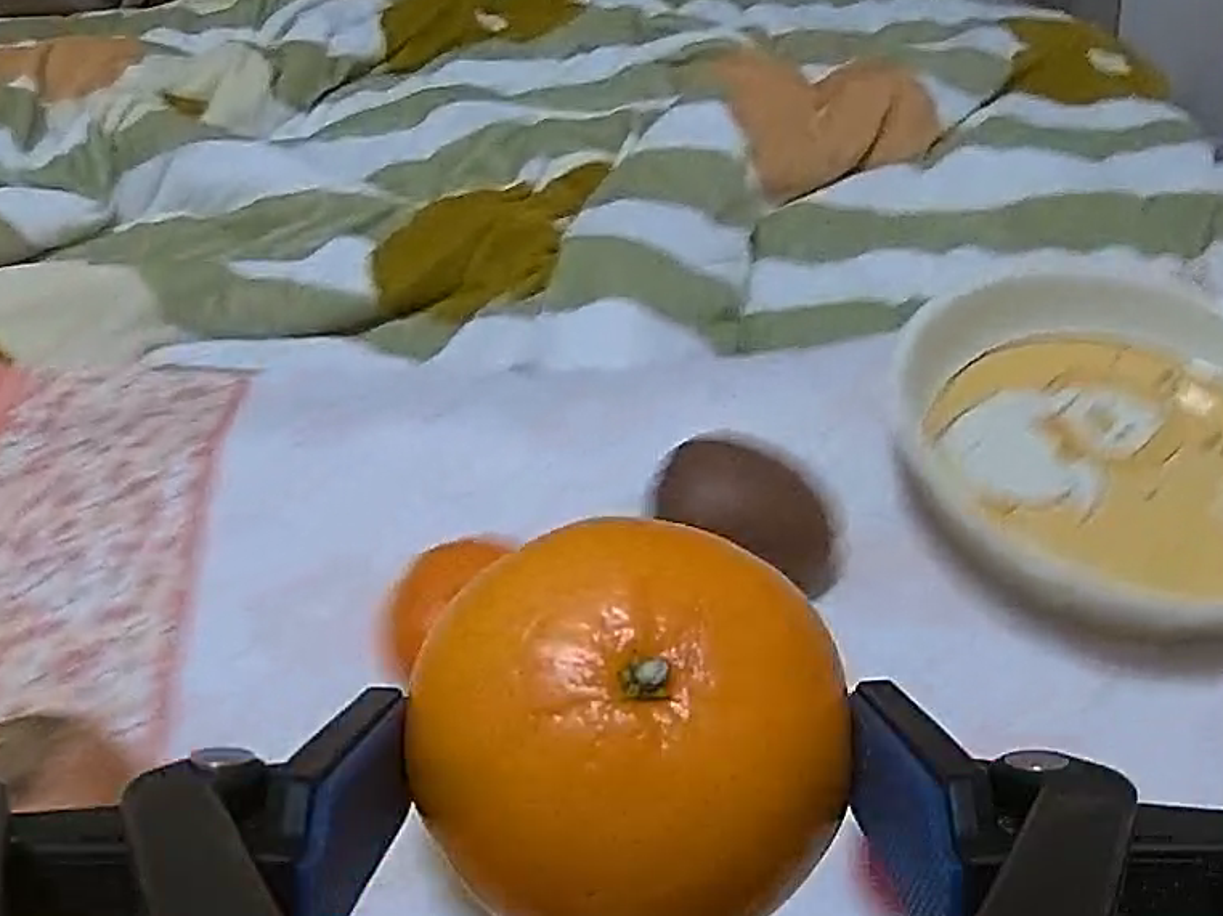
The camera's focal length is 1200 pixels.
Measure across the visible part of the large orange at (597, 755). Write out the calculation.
Real size ≈ 5.2 cm
Endpoints: (433, 838), (830, 639)
Size in the image = √((830 - 433)² + (838 - 639)²) = 444 px
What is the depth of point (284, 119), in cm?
110.3
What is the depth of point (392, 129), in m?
1.05
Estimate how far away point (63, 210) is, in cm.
93.5
